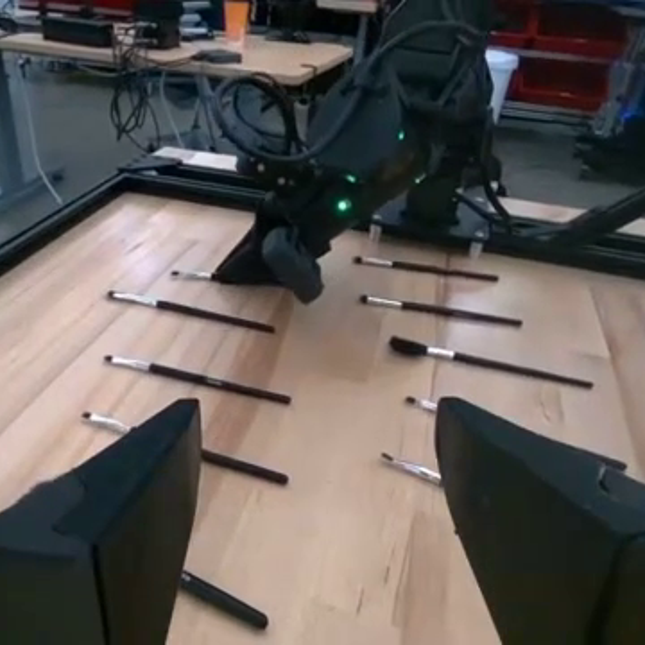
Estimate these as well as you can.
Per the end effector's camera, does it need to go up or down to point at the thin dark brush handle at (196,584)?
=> down
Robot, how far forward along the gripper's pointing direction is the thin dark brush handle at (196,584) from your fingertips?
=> 12 centimeters
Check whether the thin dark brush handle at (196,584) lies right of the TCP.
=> no
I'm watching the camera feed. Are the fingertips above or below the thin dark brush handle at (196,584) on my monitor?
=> above
